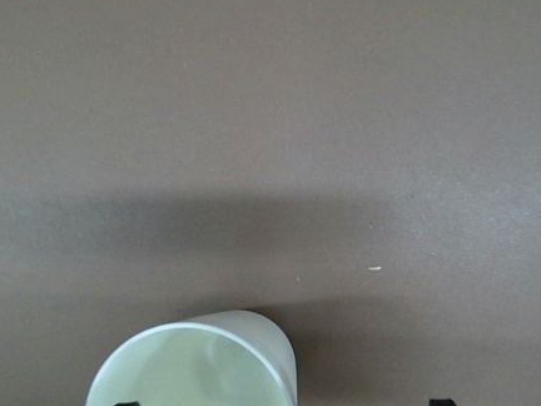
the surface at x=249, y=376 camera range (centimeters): 24.5
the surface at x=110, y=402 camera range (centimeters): 18.0
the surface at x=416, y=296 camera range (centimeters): 23.3
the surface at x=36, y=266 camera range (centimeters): 26.8
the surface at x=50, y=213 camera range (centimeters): 26.8
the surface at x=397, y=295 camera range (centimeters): 23.5
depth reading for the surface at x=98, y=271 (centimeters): 26.2
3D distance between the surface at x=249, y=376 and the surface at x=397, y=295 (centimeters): 8.6
